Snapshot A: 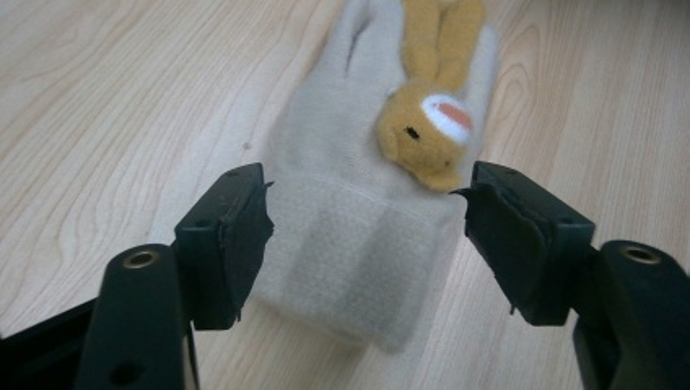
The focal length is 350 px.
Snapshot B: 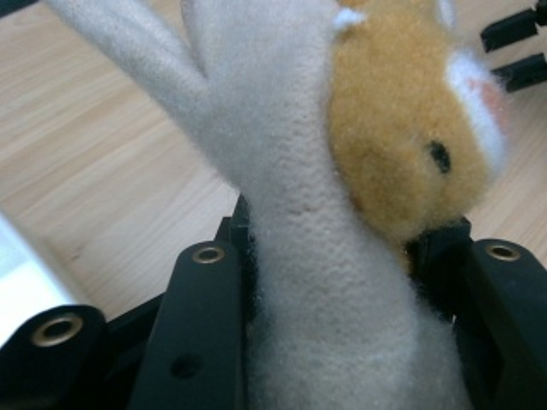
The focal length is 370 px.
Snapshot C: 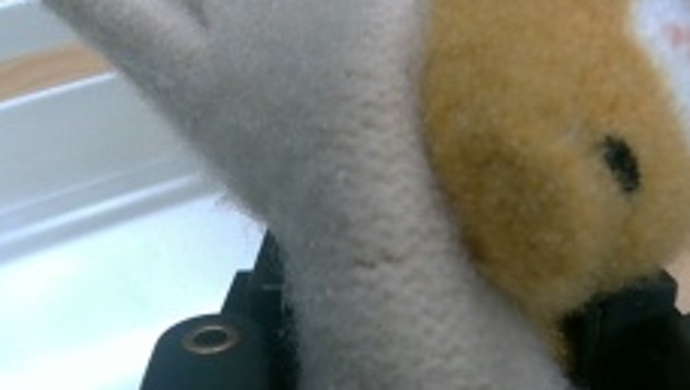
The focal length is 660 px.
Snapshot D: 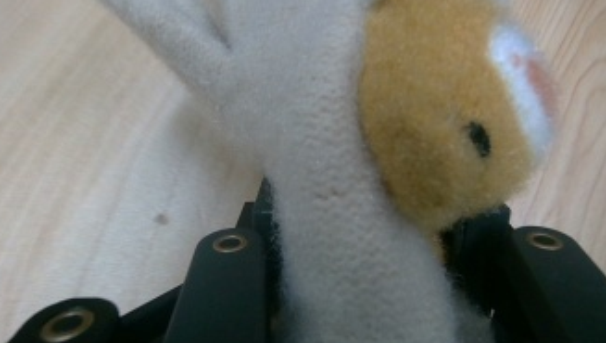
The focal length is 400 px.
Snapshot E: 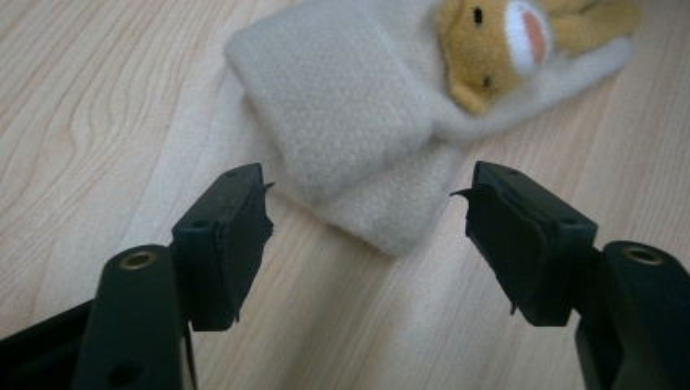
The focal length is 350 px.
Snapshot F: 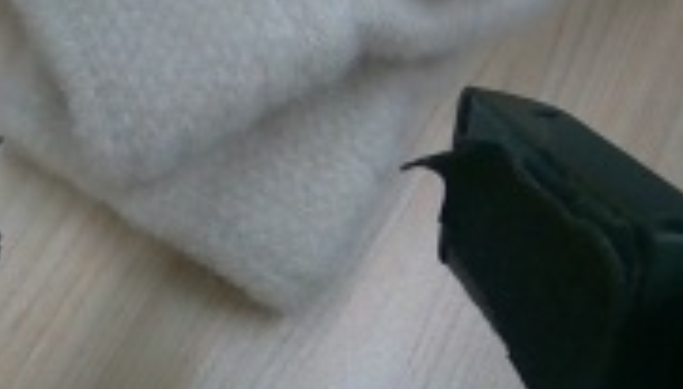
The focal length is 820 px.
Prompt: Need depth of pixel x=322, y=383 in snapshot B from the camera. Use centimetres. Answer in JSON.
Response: {"answer_cm": 6.7}

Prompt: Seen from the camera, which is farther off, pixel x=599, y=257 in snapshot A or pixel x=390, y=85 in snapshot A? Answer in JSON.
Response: {"answer": "pixel x=390, y=85 in snapshot A"}

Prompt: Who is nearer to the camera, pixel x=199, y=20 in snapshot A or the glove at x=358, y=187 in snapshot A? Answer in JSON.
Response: {"answer": "glove at x=358, y=187 in snapshot A"}

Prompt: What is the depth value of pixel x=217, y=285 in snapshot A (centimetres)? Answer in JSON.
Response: {"answer_cm": 7.5}

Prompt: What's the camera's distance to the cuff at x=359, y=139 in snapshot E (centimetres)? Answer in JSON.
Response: {"answer_cm": 12.8}

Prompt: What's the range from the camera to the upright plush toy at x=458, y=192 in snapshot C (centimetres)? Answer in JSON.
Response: {"answer_cm": 7.2}

